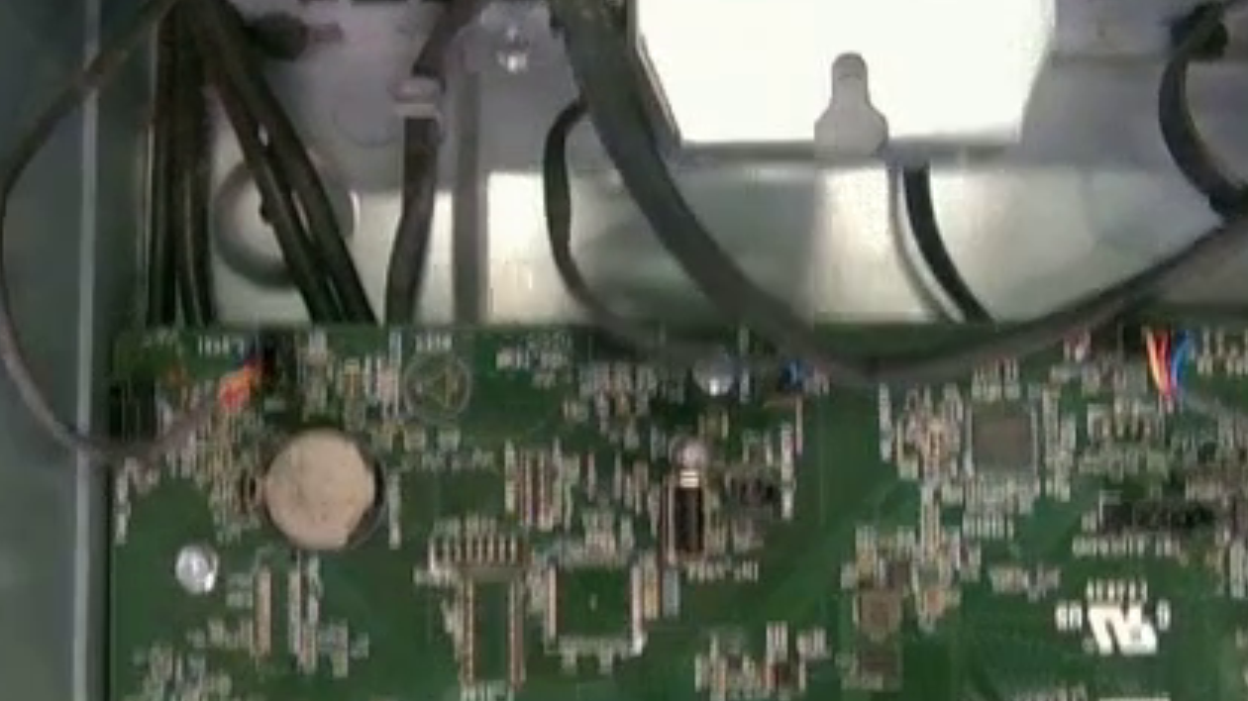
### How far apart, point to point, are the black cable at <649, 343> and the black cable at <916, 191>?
5.9 cm.

